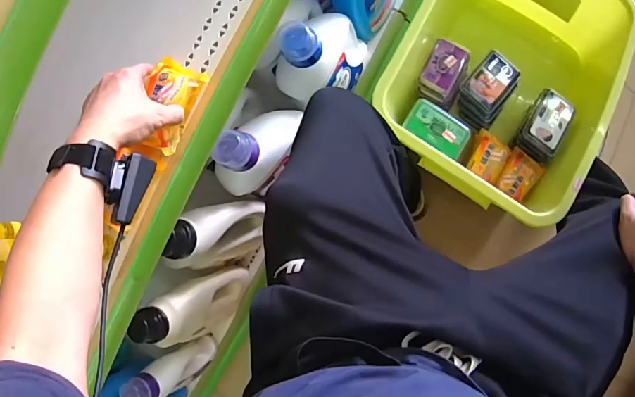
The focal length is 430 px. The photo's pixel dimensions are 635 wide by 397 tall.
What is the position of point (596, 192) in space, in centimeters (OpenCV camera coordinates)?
(49.7, -2.1, 64.8)

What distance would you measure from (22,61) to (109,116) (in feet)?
0.51

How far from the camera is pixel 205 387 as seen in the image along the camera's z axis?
0.87 m

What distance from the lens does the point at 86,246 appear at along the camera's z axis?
1.049ft

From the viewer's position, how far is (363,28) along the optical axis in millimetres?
752

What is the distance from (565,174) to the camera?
70.4cm

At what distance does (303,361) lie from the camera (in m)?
0.39

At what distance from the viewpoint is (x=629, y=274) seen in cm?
40.9

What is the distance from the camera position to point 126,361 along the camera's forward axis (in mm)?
852

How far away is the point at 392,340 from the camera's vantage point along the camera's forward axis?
0.39m

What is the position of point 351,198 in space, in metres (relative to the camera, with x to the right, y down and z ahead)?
(0.036, 0.000, 0.456)

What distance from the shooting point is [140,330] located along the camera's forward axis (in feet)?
1.94

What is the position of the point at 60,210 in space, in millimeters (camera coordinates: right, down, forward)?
(-204, 7, 303)
